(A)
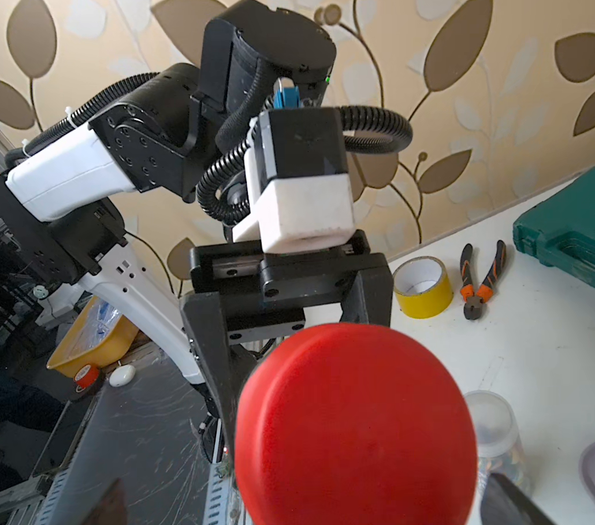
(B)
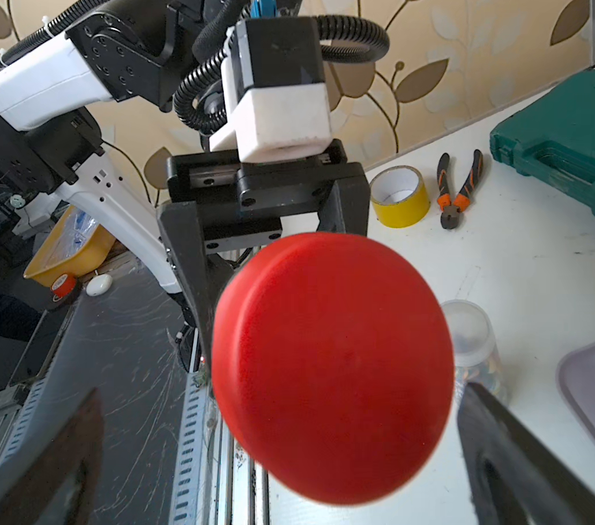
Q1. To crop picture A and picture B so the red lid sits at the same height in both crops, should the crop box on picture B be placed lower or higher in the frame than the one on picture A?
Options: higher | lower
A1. higher

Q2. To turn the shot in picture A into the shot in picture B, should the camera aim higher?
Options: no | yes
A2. no

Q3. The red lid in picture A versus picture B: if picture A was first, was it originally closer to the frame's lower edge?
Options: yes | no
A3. yes

